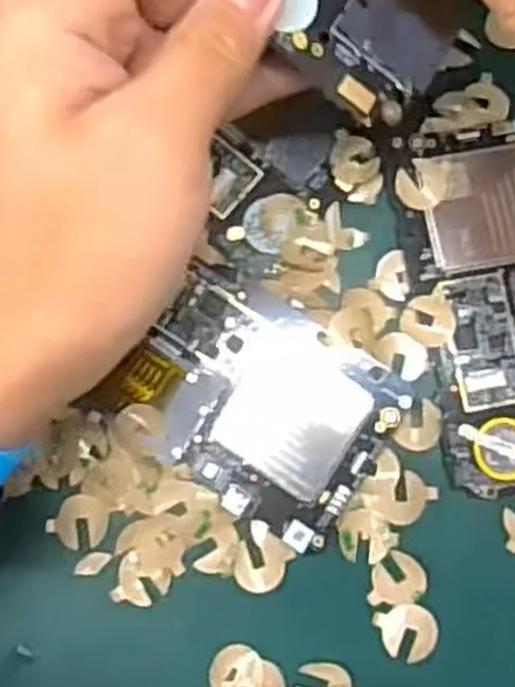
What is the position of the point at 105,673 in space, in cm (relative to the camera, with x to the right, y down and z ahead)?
(-5.0, 10.6, 31.0)

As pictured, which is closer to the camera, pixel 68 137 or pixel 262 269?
pixel 68 137

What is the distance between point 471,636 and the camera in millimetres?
308

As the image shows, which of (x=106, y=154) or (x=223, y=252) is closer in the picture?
(x=106, y=154)

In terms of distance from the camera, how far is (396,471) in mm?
309

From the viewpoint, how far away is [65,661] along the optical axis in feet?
1.021

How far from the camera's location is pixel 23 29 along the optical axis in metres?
0.203

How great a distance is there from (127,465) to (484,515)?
0.394ft

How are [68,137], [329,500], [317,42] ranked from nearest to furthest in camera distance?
[68,137]
[317,42]
[329,500]

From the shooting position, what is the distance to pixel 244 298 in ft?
1.030

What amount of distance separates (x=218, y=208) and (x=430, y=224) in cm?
7.4

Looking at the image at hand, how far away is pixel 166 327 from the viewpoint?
31.3cm

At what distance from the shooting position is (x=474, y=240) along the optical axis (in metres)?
0.312

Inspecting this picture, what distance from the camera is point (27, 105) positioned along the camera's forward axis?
0.662 ft

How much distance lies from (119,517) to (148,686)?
0.054 metres

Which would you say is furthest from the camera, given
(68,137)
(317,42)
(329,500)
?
(329,500)

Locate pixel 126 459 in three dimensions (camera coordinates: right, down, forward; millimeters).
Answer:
(-44, 38, 311)

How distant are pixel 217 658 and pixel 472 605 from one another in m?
0.085

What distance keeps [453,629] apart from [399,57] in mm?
184

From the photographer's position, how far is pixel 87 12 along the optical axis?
204mm

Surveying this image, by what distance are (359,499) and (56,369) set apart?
12.7 cm

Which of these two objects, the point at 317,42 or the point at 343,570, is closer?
the point at 317,42

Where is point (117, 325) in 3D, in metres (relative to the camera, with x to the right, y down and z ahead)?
(-0.034, -0.005, 0.221)
